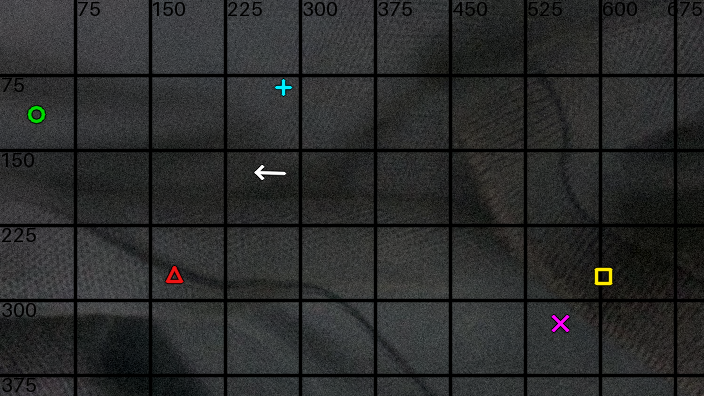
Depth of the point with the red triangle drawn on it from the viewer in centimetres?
11.5 centimetres.
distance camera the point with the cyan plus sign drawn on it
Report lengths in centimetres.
12.9 centimetres.
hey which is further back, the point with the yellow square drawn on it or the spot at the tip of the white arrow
The spot at the tip of the white arrow.
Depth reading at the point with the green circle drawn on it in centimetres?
12.7 centimetres.
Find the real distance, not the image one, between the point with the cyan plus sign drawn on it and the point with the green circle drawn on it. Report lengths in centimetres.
4.9 centimetres.
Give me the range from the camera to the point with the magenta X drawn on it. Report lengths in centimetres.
14.9 centimetres.
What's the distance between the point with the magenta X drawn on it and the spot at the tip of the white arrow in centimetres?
8.3 centimetres.
